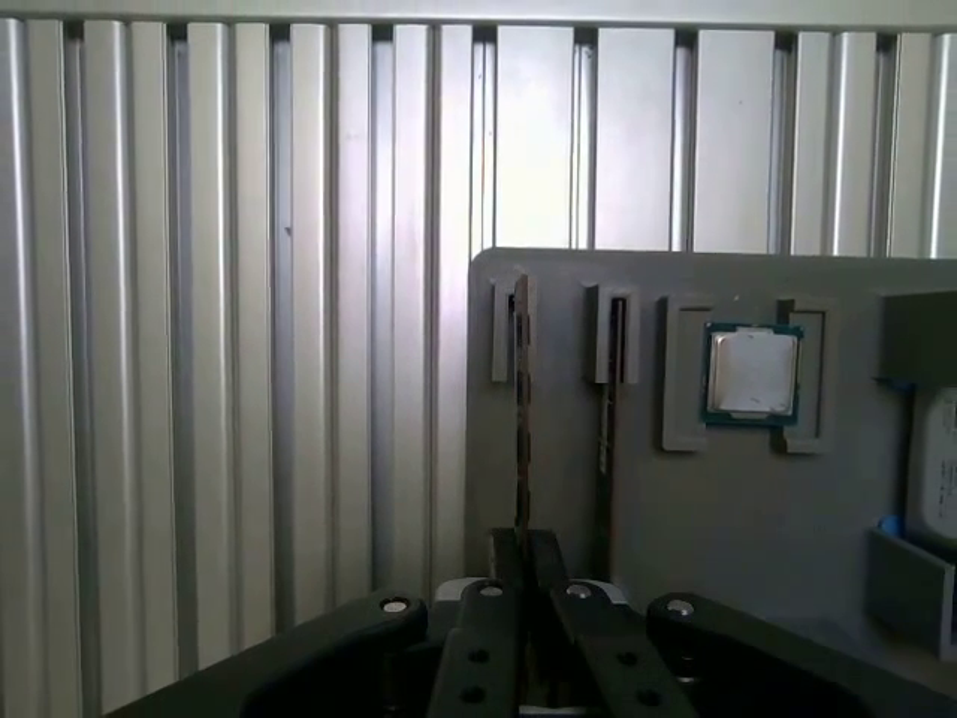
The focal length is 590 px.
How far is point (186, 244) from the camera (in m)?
0.232
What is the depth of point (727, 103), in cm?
23.1
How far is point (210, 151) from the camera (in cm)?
22.9
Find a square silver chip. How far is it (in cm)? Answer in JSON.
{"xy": [752, 380], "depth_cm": 21.8}
